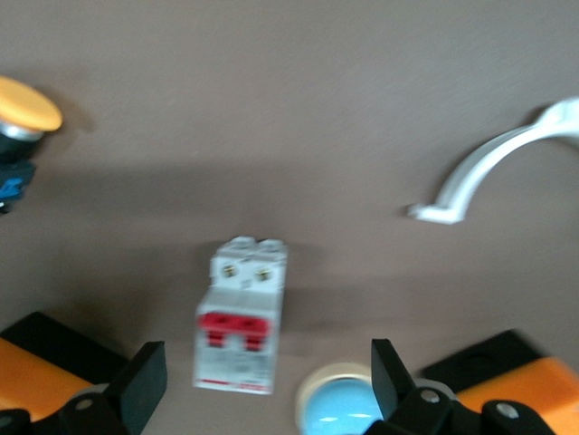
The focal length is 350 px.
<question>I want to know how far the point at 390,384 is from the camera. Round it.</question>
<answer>5 inches</answer>
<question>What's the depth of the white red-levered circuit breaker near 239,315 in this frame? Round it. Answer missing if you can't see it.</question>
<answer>6 inches</answer>
